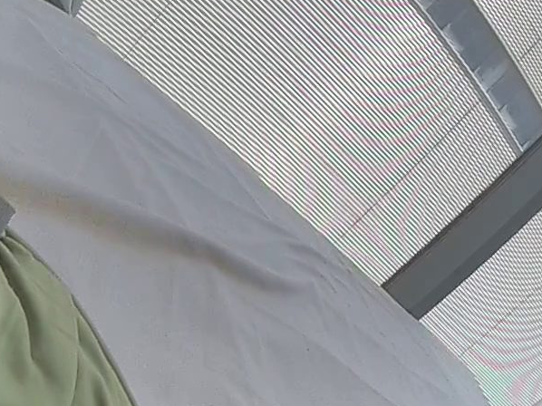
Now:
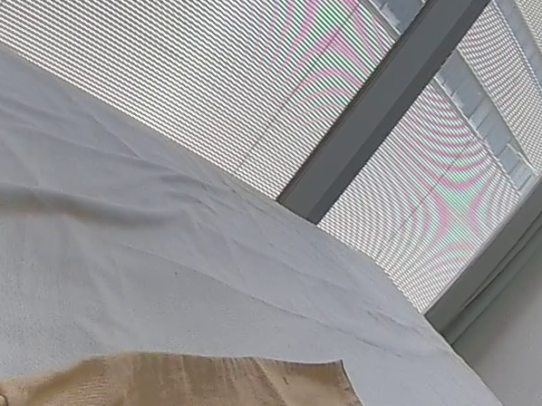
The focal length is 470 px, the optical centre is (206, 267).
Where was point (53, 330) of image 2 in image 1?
[198, 391]
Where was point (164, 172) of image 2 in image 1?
[290, 241]
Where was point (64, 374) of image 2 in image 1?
out of view
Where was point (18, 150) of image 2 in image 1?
[167, 189]
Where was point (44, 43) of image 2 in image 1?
[187, 89]
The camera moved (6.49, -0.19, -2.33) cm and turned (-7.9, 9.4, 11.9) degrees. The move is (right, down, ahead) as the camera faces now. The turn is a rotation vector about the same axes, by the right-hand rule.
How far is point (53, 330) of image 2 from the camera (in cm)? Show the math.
In image 1: (198, 391)
Lens distortion: too large to triangulate
Depth ≈ 30.8 cm
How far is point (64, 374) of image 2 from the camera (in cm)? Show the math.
In image 1: out of view, so can't triangulate
Depth ≈ 18.0 cm
